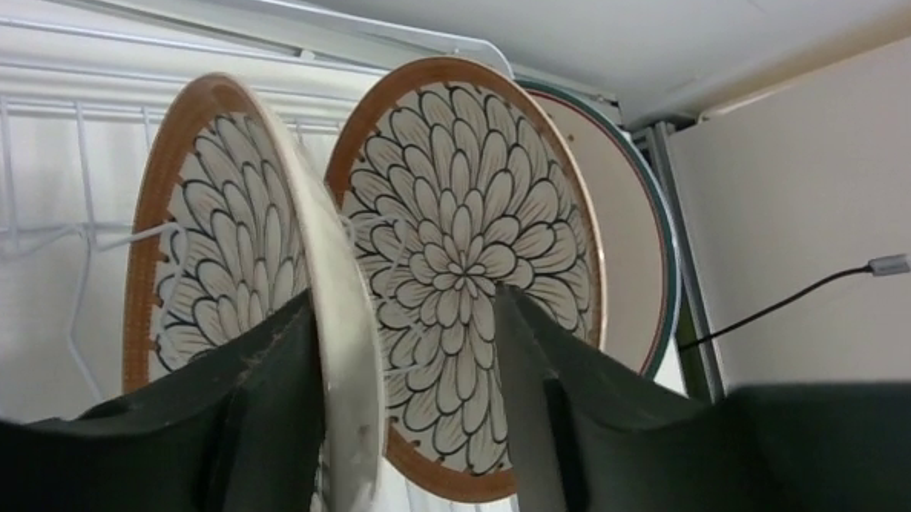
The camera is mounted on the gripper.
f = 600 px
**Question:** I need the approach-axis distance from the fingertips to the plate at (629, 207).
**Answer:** ~10.2cm

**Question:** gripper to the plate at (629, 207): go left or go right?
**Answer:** Right

